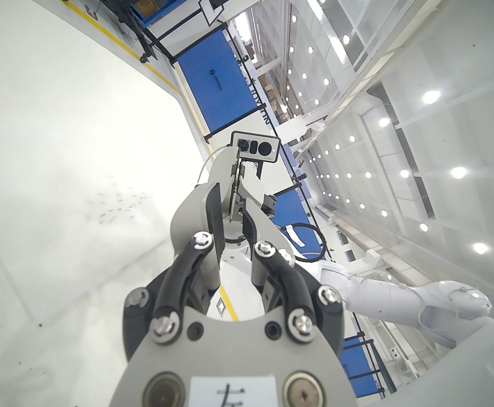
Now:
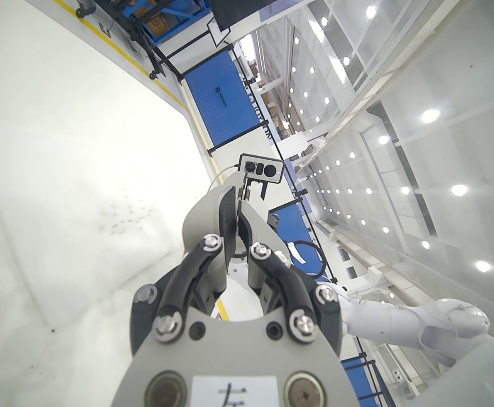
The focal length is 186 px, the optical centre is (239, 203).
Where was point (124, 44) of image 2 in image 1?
[112, 26]
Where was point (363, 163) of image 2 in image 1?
[363, 147]
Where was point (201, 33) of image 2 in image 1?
[192, 12]
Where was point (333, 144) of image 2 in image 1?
[332, 127]
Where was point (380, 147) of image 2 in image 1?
[380, 130]
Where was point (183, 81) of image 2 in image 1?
[176, 64]
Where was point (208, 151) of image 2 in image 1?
[205, 137]
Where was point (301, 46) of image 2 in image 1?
[299, 25]
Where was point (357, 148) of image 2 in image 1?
[357, 131]
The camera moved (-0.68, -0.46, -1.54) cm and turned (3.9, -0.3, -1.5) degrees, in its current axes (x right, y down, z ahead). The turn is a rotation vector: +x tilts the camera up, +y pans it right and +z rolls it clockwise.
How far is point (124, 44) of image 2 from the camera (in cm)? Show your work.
Same point in image 1: (112, 26)
Lens distortion: too large to triangulate
Depth by eye ≈ 193.3 cm
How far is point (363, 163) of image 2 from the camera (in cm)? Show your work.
Same point in image 1: (363, 147)
Lens distortion: small
With the camera's turn undone = (363, 147) rotated by (-3.9, 0.3, 1.5) degrees = (363, 164)
Shift in y = 164 - 163 = 1 px, too small to triangulate
Depth by eye ≈ 507.5 cm
